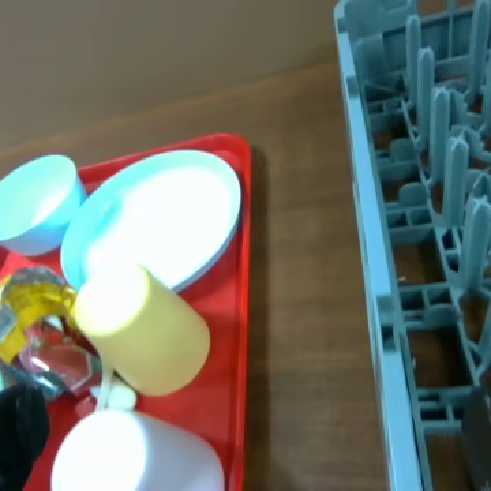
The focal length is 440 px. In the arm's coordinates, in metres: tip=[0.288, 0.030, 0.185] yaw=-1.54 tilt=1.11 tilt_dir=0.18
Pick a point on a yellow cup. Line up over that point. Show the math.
Yellow cup: pixel (143, 328)
Where the gripper would land: below the picture
Gap right in the picture ≈ -0.109 m
Gap up in the picture ≈ 0.096 m
Picture right, in the arm's axes = (cos(yaw), sin(yaw)) = (cos(-1.54), sin(-1.54)) = (0.031, -1.000)
Picture up, in the arm's axes = (-sin(yaw), cos(yaw)) = (1.000, 0.031)
Move = gap right × picture right + gap up × picture up = -0.109 × (0.031, -1.000) + 0.096 × (1.000, 0.031) = (0.093, 0.112) m
Target = tip + move = (0.288, 0.030) + (0.093, 0.112) = (0.381, 0.142) m
Length of the move = √(0.093² + 0.112²) = 0.146 m
Lined up to begin with (within 0.02 m)? 0.146 ≥ 0.02, so no
